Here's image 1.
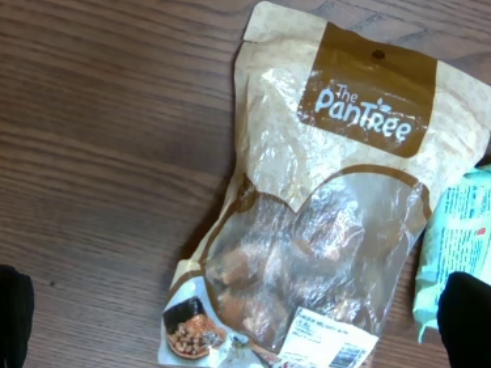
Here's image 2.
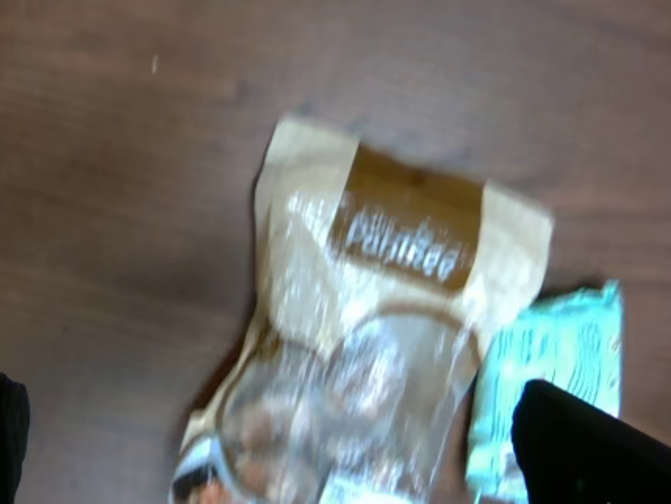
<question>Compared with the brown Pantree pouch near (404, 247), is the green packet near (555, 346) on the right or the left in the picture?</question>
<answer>Right.</answer>
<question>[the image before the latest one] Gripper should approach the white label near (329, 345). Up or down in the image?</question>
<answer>Down.</answer>
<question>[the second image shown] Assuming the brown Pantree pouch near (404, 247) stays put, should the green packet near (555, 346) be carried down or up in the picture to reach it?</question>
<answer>Up.</answer>
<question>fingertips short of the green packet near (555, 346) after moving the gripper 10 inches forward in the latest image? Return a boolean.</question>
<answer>False</answer>
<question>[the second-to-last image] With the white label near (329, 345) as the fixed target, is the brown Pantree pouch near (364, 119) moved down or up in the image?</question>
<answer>Down.</answer>
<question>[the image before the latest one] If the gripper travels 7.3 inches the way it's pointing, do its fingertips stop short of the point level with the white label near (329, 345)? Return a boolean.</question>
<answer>False</answer>
